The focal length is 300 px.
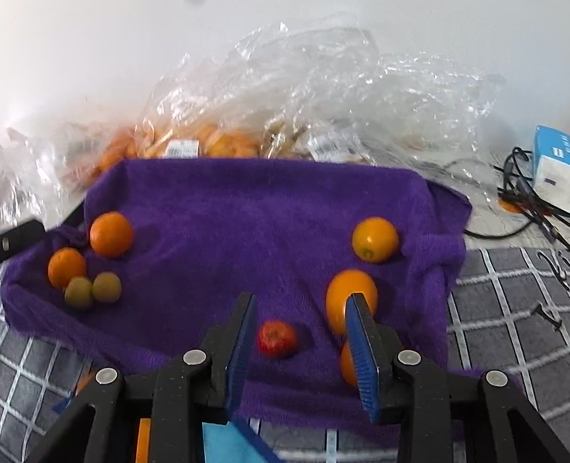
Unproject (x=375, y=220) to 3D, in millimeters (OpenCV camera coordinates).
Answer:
(66, -8, 209)

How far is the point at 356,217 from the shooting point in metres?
0.25

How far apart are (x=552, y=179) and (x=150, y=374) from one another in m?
0.39

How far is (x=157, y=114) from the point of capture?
0.35m

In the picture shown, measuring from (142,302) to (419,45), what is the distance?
416 mm

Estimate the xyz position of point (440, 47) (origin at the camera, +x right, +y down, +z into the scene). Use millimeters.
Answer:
(199, -239, 295)

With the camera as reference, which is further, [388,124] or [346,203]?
[388,124]

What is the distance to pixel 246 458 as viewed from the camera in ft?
0.42

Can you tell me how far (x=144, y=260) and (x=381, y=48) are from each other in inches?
14.22

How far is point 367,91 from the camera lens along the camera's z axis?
29.5cm

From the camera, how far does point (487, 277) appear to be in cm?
19.1

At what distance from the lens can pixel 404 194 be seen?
24.1cm

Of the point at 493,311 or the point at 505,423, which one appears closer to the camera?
the point at 505,423

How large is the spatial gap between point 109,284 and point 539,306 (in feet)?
1.07

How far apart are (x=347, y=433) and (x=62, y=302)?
240mm

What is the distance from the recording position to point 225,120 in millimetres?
349

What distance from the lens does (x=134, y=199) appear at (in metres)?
0.30

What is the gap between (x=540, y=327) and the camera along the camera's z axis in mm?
145

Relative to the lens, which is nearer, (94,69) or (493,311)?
(493,311)

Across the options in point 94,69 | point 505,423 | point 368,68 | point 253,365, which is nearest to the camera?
point 505,423

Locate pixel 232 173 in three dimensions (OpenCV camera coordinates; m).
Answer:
(-0.052, -0.057, 0.290)

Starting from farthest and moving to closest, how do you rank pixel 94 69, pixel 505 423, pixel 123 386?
1. pixel 94 69
2. pixel 123 386
3. pixel 505 423

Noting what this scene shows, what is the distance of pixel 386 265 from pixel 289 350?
0.10 meters
